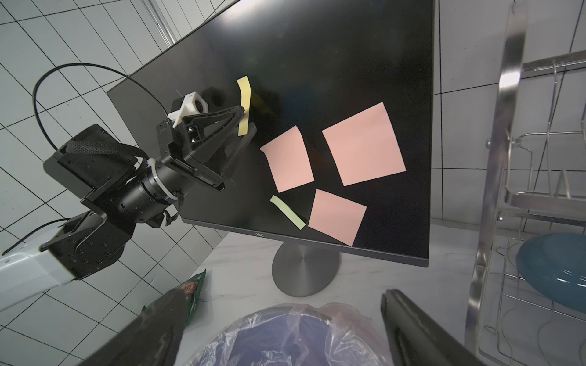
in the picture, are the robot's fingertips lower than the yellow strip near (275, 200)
Yes.
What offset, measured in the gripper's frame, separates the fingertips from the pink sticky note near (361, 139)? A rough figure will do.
You'd move 91 mm right, 21 mm up and 185 mm forward.
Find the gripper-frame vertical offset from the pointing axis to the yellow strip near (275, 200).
The gripper's vertical error to the yellow strip near (275, 200), expressed in its own frame, is 107 mm down.
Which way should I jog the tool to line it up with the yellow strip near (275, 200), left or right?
The answer is left.
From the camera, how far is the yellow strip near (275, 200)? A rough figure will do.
About 378 mm from the camera.
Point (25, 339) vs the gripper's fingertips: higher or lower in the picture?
In the picture, point (25, 339) appears lower than the gripper's fingertips.
